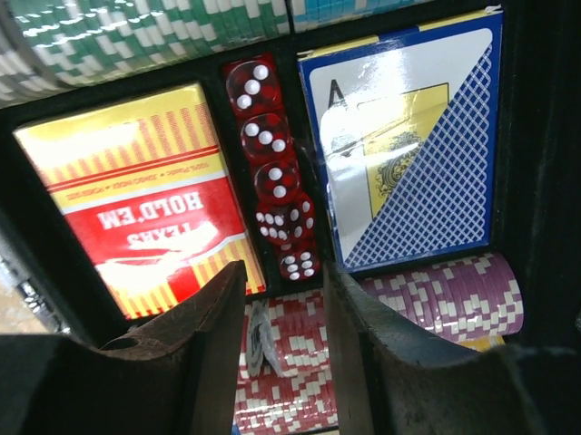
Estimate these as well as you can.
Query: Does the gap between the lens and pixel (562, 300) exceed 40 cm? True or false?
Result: false
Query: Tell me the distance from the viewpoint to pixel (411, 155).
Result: Pixel (411, 155) sits about 14 cm away.
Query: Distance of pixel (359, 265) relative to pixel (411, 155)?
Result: Roughly 5 cm.
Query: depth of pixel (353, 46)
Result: Its depth is about 12 cm.
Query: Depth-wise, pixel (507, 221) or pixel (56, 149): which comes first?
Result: Looks like pixel (56, 149).
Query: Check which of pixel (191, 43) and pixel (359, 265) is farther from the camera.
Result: Pixel (359, 265) is more distant.
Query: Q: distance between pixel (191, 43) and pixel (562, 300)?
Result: About 17 cm, straight-line.
